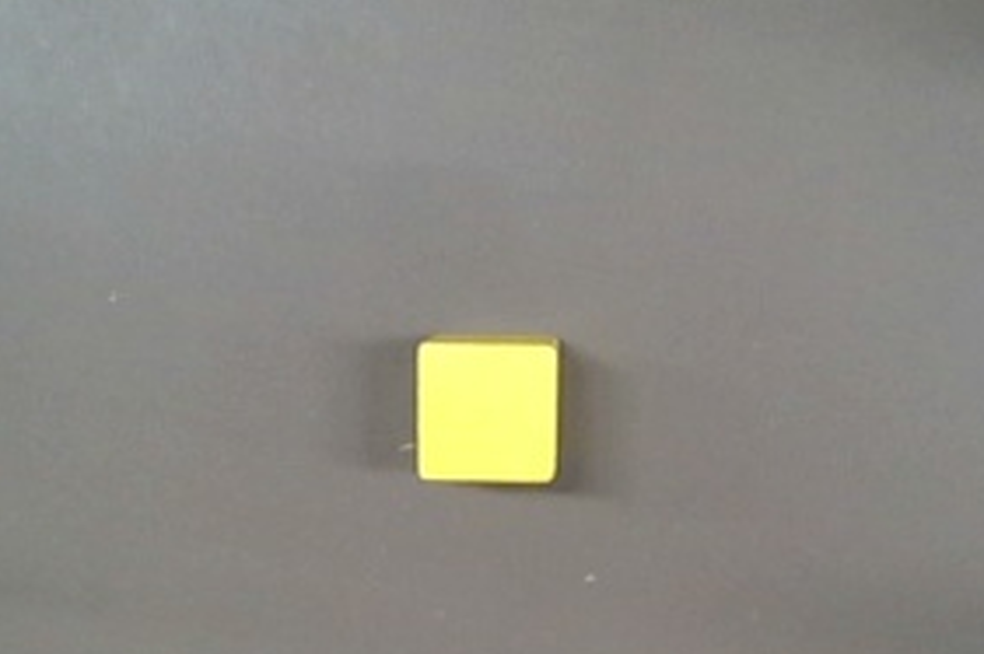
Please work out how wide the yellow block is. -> 5.2 cm
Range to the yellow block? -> 50.7 cm
